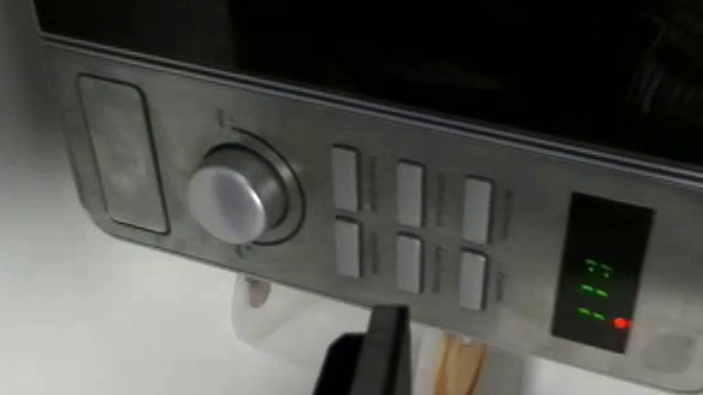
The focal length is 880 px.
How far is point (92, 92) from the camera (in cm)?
29.5
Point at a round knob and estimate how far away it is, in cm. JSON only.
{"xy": [235, 196], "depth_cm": 28.3}
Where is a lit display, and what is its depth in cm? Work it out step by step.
Location: (602, 272)
Opposite edges: (561, 265), (639, 281)
Size in pixels = sqrt((639 - 561)^2 + (281 - 265)^2) = 80 px
Physical size: about 2.3 cm
Depth = focal length * physical size / size in pixels = 880 * 2.3 / 80 = 25.3 cm
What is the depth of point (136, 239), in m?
0.330
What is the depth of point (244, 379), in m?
0.546
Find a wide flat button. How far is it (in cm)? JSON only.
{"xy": [125, 154], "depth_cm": 30.5}
